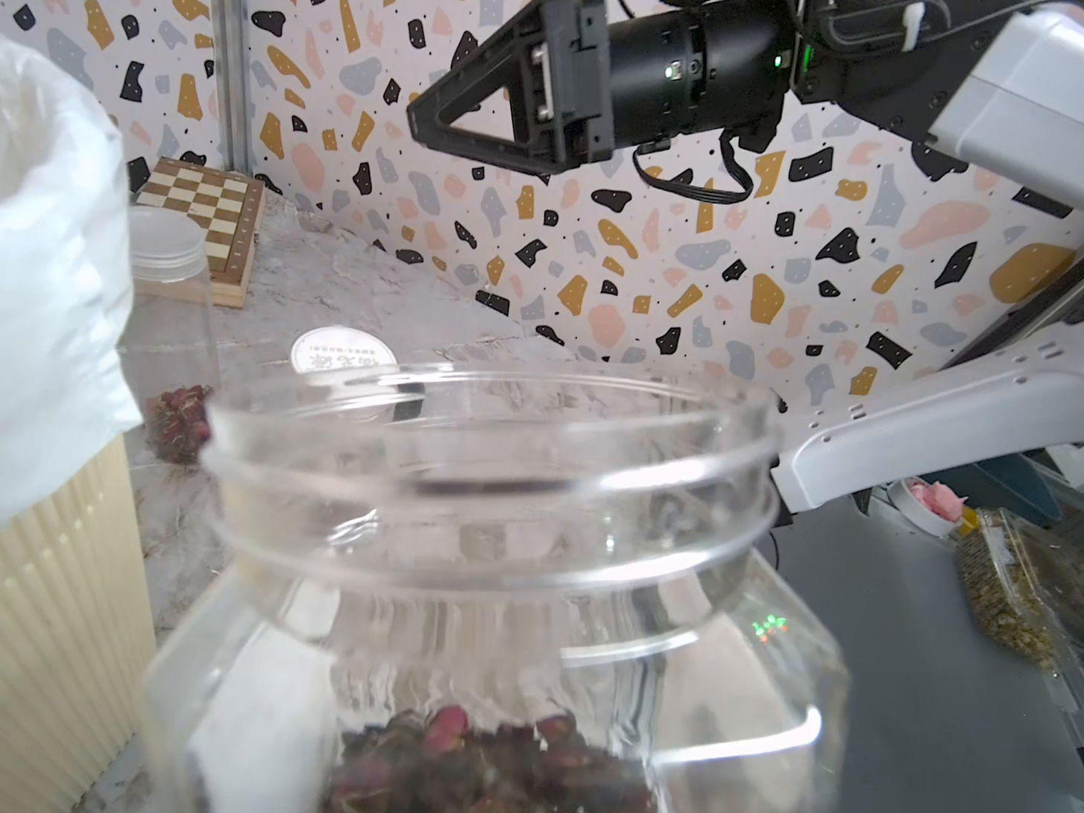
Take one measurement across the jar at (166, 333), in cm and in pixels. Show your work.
Physical size ≈ 17.4 cm
Edge pixels: (156, 208), (178, 463)
Apparent size = sqrt((178 - 156)^2 + (463 - 208)^2) = 256 px
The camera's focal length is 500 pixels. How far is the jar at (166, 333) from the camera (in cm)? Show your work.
Distance = focal length * physical size / apparent size = 500 * 17.4 / 256 = 34.0 cm
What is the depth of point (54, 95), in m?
0.13
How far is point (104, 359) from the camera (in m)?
0.12
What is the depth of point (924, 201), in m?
0.54
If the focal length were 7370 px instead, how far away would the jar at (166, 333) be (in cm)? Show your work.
Distance = focal length * physical size / apparent size = 7370 * 17.4 / 256 = 500.9 cm
